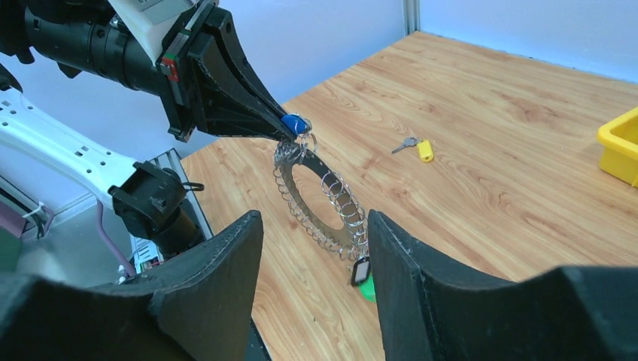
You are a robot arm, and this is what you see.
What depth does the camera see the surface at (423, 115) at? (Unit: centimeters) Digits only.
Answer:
61.4
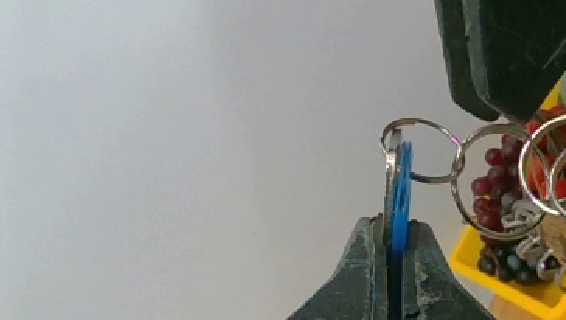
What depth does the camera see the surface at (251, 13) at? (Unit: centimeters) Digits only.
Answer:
73.7
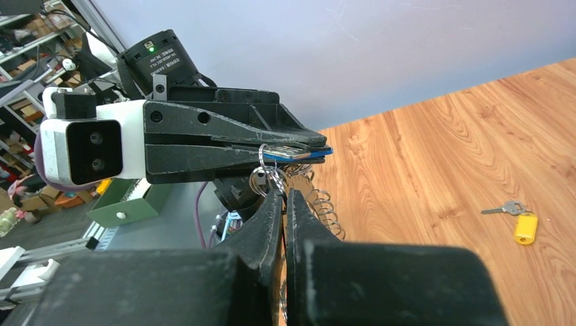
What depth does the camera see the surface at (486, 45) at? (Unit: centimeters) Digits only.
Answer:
63.7
